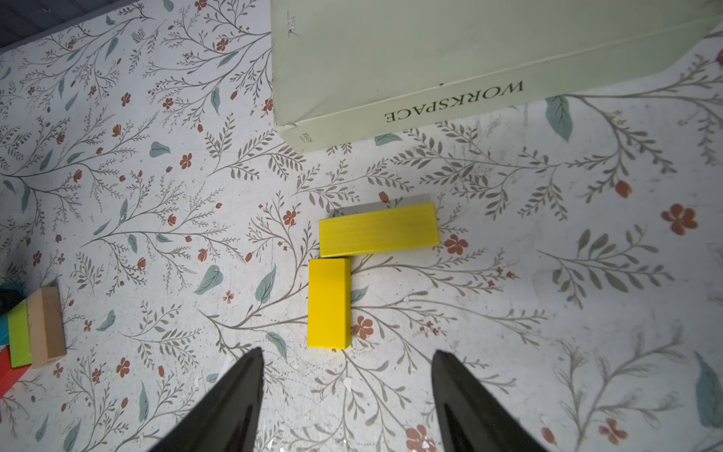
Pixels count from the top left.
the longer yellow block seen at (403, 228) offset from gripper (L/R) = Right: 37 mm
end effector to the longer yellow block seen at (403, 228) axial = 101 mm
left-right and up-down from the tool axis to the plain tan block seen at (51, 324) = Left: 324 mm and down: 126 mm
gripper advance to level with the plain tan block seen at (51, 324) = 132 mm
